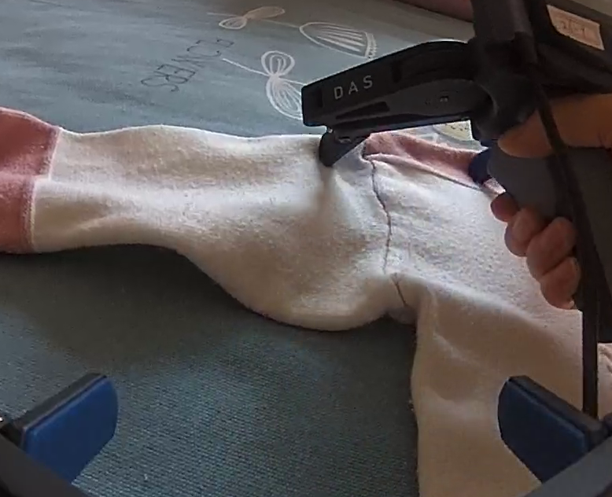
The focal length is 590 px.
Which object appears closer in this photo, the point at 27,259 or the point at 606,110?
the point at 606,110

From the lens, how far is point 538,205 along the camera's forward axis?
226 mm

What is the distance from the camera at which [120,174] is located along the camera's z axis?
0.288 meters

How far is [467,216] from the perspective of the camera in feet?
1.017

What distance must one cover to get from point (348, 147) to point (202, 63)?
194 millimetres

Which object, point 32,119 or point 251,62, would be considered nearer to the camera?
point 32,119

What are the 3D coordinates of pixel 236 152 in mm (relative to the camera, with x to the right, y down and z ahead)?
(-37, -51, 312)

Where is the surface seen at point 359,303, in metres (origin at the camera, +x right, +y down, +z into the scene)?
(0.021, 0.022, 0.233)

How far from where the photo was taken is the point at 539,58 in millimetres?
192

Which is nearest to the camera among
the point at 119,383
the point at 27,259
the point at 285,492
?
the point at 285,492

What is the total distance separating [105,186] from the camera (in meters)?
0.273

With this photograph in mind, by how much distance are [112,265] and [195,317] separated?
0.147 ft

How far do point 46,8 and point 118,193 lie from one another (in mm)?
408

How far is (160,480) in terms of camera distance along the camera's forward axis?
0.164 metres

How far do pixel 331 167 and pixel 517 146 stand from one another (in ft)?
0.396

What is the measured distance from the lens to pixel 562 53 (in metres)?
0.192

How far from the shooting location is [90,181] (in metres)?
0.277

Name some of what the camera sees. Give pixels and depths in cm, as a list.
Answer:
- blue bed cover (41,42): 44.4 cm
